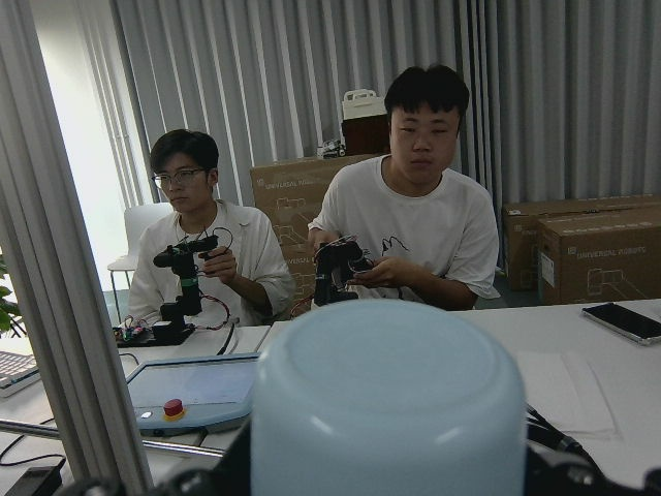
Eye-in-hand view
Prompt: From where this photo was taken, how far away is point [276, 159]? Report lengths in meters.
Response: 3.28

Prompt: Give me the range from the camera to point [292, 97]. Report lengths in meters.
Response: 3.14

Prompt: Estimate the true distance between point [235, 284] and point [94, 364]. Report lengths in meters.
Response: 0.95

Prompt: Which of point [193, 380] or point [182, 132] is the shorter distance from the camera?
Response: point [193, 380]

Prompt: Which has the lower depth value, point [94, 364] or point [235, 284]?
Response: point [94, 364]

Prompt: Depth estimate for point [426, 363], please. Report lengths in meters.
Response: 0.11

